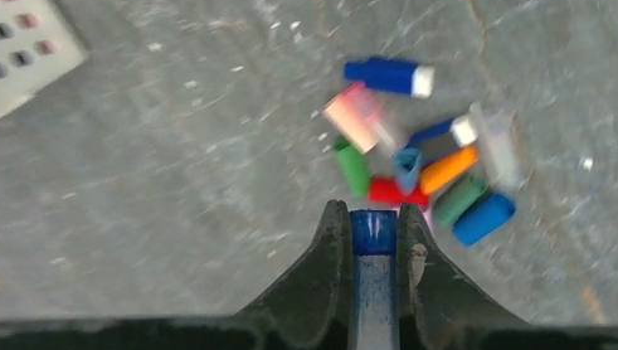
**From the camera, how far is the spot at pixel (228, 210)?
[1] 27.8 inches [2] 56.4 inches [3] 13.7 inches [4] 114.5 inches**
[3]

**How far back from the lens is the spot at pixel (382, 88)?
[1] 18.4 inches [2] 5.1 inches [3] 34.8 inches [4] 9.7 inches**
[4]

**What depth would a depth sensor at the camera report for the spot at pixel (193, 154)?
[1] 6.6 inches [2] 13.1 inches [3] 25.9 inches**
[2]

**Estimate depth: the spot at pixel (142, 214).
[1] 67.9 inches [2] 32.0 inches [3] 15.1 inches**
[3]

